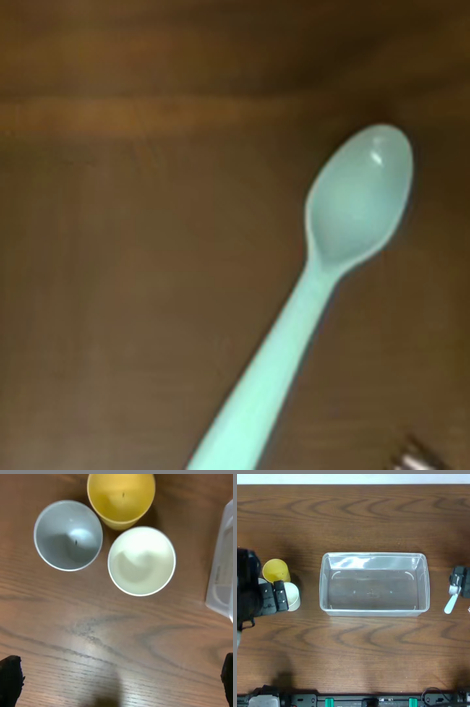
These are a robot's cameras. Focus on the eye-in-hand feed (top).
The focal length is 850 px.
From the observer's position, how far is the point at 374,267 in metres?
0.322

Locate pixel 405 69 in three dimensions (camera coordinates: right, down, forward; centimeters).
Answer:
(6.3, -6.2, 33.5)

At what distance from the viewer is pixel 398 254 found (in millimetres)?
323

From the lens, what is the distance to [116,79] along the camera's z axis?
331 millimetres

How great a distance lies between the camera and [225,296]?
0.319 m

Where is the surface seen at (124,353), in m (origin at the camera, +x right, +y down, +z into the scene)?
(-0.042, 0.045, 0.314)

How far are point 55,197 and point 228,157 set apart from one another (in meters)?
0.067

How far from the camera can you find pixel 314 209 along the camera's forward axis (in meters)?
0.319

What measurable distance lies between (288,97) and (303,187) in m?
0.035

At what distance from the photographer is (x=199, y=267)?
320mm

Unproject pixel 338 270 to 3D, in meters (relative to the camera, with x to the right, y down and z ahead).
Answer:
(0.036, 0.013, 0.315)

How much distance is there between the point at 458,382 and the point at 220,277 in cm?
9.4

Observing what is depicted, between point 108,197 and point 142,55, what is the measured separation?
0.186ft

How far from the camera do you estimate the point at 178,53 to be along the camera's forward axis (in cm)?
33.3

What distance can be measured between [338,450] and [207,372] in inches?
2.17

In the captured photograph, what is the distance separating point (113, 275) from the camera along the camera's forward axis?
319mm

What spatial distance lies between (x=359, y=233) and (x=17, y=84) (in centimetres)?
14.3

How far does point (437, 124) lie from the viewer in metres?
0.332
